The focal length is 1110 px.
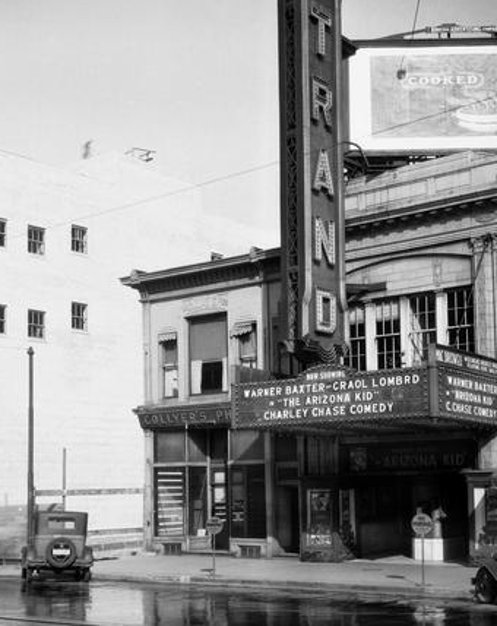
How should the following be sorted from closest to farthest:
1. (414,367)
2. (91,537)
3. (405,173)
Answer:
(414,367), (405,173), (91,537)

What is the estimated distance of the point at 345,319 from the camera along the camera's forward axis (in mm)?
34033

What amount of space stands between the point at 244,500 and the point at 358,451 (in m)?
5.36

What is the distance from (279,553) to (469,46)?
18.7 metres

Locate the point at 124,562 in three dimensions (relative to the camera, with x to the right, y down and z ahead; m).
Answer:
(-4.23, 8.54, 38.14)

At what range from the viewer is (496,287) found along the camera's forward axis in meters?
32.2

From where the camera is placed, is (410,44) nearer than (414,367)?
No

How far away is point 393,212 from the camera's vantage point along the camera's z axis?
1354 inches

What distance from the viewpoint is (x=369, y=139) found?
1484 inches

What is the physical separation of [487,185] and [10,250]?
28.2m

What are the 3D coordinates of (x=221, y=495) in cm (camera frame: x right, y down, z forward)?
(-98, 658, 4015)

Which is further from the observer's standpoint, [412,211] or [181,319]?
[181,319]

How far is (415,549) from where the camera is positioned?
34.8 m

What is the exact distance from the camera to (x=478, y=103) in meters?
37.8

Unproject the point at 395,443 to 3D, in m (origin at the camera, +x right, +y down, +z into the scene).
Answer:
(4.59, 4.09, 34.63)

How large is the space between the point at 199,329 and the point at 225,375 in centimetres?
234

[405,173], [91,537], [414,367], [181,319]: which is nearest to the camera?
[414,367]

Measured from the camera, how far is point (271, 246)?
7059cm

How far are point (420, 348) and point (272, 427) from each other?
202 inches

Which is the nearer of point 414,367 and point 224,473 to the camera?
point 414,367

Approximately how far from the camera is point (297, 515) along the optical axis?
125 ft

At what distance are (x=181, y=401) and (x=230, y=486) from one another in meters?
3.67

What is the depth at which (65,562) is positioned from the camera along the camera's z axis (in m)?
31.8
